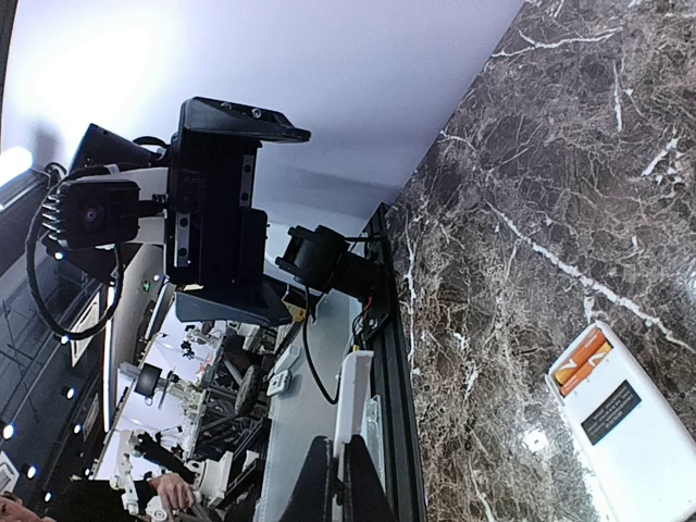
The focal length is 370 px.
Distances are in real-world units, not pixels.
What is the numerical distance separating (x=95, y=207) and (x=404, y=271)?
0.417m

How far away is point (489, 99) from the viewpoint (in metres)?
0.465

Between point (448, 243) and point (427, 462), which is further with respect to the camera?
point (448, 243)

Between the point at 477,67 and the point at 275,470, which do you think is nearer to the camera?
the point at 477,67

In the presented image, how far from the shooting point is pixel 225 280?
0.247 meters

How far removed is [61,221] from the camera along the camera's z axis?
0.502 feet

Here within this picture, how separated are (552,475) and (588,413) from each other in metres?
0.052

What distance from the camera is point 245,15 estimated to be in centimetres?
52.3

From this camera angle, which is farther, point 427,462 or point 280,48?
point 280,48

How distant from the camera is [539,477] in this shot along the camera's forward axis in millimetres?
189

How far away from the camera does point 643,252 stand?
185 mm

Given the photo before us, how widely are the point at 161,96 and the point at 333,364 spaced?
587mm

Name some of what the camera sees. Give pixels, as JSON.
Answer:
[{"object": "cover", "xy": [355, 414]}]

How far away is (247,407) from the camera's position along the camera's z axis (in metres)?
1.878

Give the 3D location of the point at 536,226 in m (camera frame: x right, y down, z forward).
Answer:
(0.176, -0.031, 0.297)

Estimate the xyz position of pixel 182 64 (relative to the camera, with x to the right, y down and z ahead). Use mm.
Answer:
(-282, -357, 571)

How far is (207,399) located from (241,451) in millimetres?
2262

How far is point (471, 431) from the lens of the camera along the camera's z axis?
270 mm
